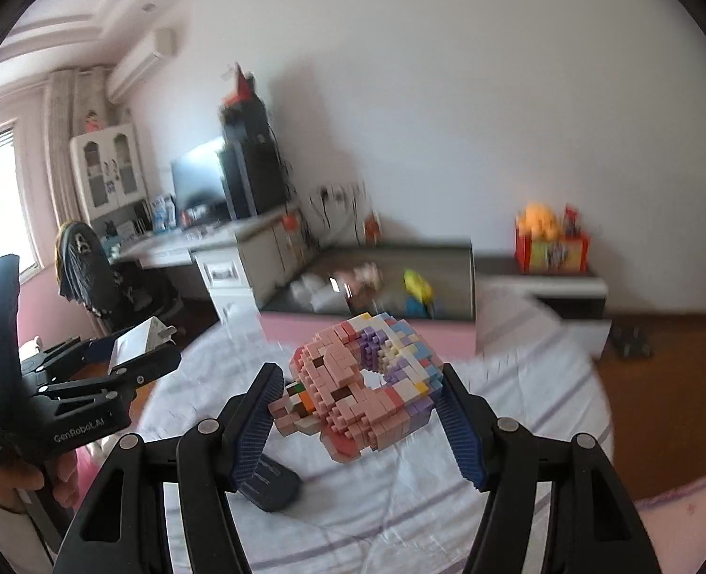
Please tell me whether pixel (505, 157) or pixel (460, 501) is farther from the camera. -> pixel (505, 157)
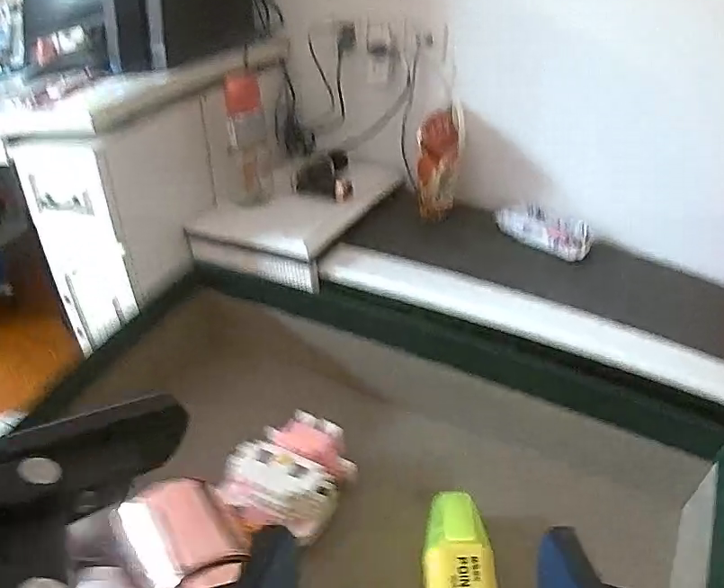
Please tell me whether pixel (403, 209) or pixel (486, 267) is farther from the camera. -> pixel (403, 209)
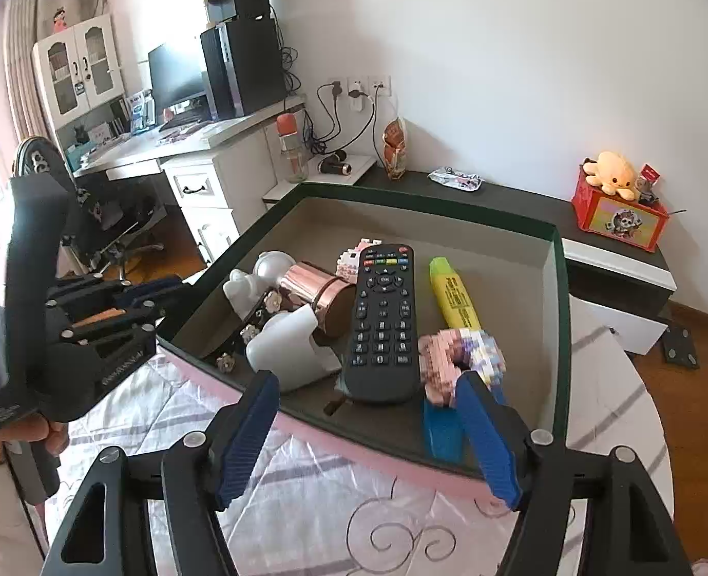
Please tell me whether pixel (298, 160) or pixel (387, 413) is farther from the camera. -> pixel (298, 160)
